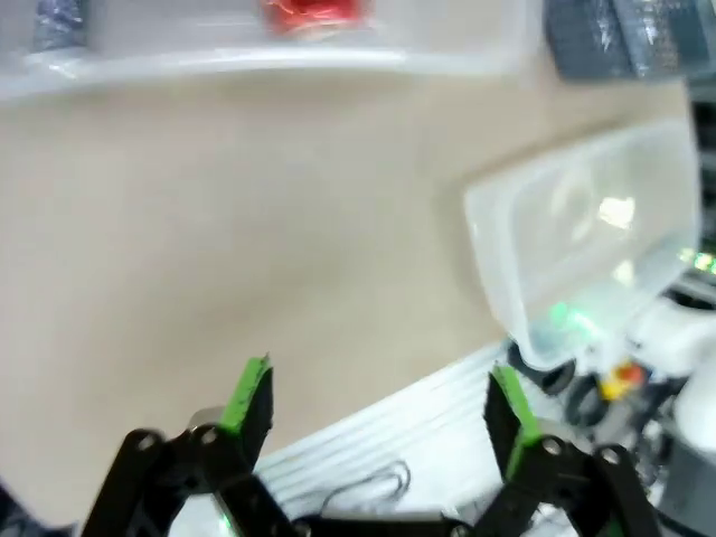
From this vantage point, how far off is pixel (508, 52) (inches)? Somewhere near 15.1 in.
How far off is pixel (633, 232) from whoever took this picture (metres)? 0.506 m or so.
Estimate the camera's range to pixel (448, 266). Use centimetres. Somewhere near 43.0 cm.
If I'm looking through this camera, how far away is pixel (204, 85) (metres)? Close to 0.317 m.
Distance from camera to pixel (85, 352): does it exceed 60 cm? No.
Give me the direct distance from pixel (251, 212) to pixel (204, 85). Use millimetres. It's about 125 mm.
